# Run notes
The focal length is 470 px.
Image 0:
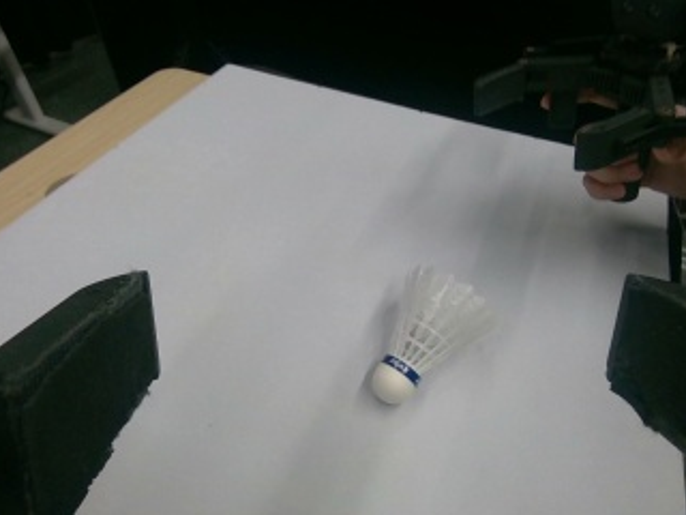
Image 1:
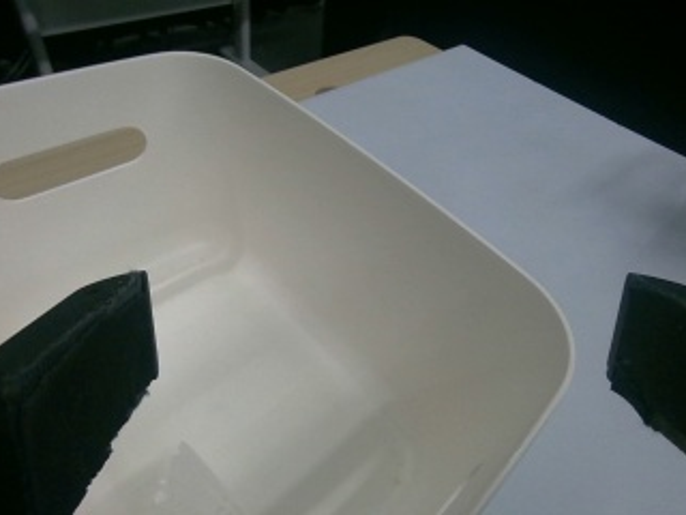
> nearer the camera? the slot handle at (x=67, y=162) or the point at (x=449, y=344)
point at (x=449, y=344)
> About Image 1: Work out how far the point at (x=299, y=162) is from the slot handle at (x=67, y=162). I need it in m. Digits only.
0.273
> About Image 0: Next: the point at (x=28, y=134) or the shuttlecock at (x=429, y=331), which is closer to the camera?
shuttlecock at (x=429, y=331)
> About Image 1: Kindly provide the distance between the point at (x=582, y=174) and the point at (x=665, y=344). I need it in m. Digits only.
0.492
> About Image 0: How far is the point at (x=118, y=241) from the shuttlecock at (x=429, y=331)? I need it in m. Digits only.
0.254
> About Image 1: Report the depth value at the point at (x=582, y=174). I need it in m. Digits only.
0.508
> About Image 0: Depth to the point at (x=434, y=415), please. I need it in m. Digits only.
0.280
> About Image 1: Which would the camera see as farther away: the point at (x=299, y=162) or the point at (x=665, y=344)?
point at (x=299, y=162)
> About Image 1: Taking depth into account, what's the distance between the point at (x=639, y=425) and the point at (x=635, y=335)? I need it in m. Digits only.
0.286
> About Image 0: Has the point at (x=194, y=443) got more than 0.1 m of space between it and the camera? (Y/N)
Y.
